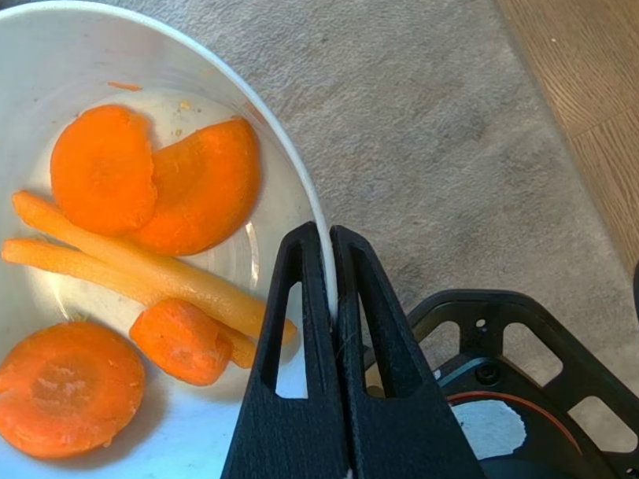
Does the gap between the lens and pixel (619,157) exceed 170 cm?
No
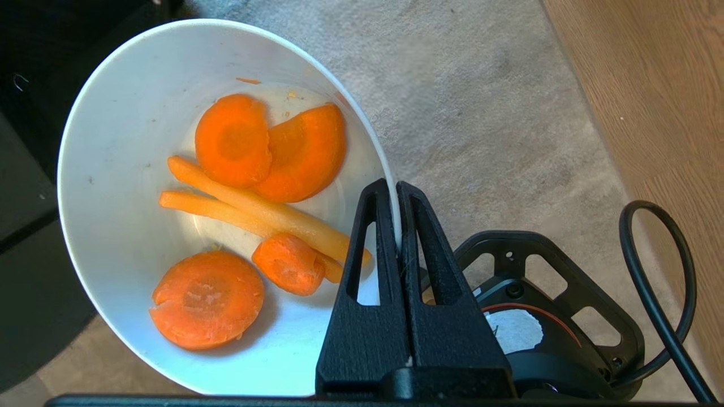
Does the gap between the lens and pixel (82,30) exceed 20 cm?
Yes
